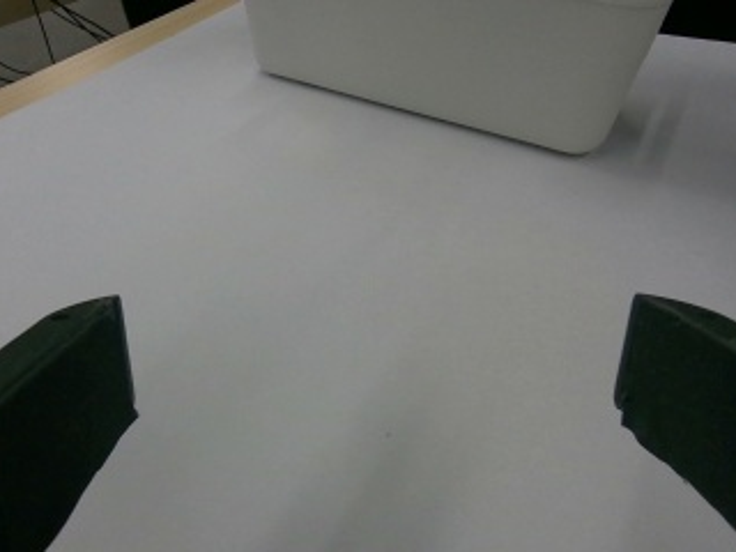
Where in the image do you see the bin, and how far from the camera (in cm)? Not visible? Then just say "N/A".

(454, 58), 31.1 cm

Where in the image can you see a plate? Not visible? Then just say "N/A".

N/A

